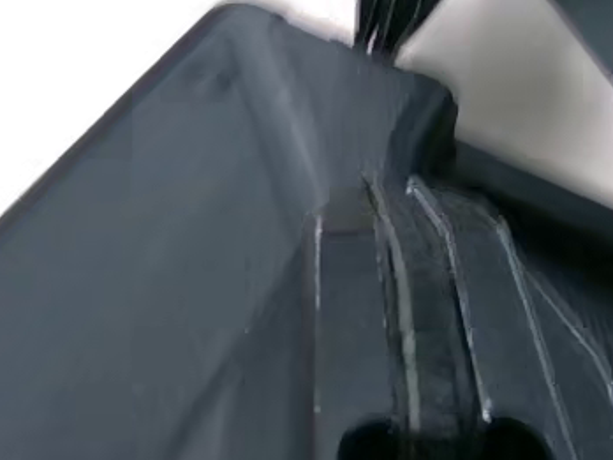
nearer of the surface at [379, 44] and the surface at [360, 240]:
the surface at [360, 240]
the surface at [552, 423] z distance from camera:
56 millimetres
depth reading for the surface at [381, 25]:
189 millimetres
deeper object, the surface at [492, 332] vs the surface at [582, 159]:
the surface at [582, 159]
